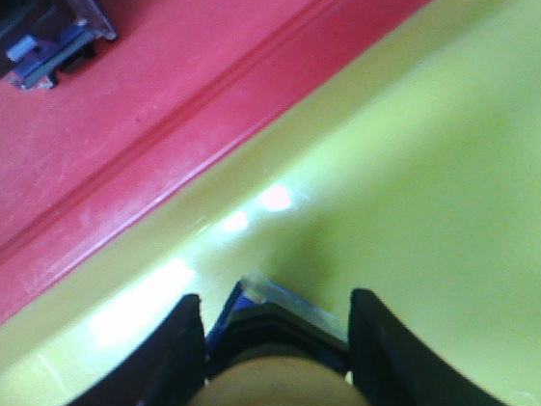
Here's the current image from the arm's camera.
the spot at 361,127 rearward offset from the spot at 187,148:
2.4 cm
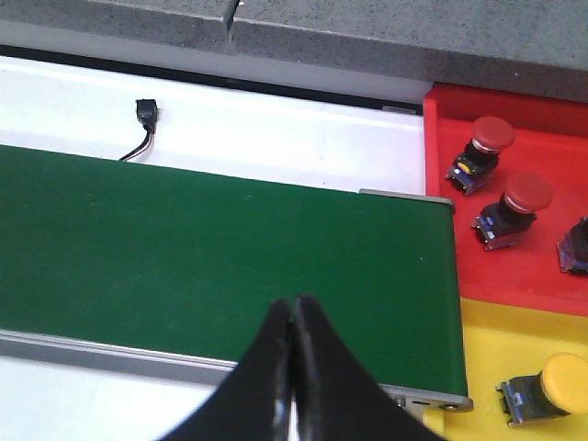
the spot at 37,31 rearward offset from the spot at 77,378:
16.1 cm
